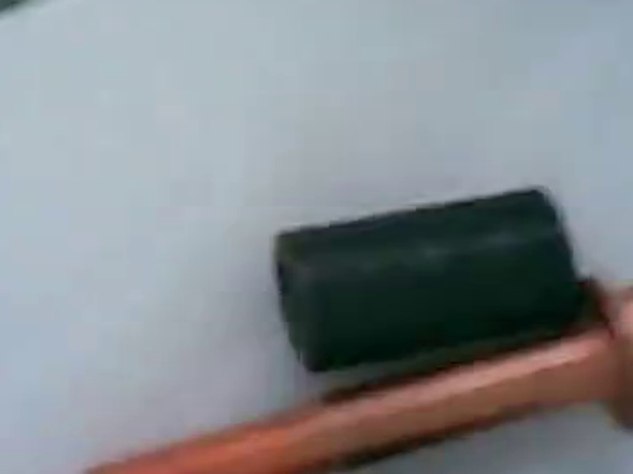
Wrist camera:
The spot at pixel (82, 154) lies at roughly 226 millimeters from the camera.
The distance between the lens and the spot at pixel (232, 279) is 237 millimeters.
The hex-headed bolt at (395, 418) appears at a camera distance of 227 millimeters.
